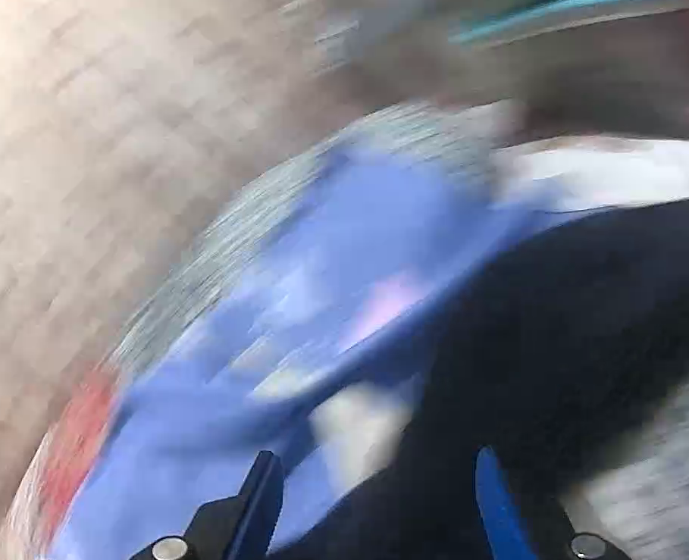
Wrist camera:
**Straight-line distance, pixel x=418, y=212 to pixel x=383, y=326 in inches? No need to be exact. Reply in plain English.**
About 5 inches.

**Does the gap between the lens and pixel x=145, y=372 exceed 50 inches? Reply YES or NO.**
NO

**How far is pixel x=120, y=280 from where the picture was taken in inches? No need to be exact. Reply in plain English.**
The depth is 44 inches.

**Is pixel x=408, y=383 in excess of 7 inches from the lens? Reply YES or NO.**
YES

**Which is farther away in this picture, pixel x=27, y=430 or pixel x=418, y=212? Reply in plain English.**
Pixel x=27, y=430, I'd say.

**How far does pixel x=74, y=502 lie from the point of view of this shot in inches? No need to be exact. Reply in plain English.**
Roughly 21 inches.

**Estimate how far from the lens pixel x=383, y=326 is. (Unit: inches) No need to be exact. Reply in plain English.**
About 15 inches from the camera.

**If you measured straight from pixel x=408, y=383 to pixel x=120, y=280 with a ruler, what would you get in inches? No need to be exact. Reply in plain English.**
Around 39 inches.

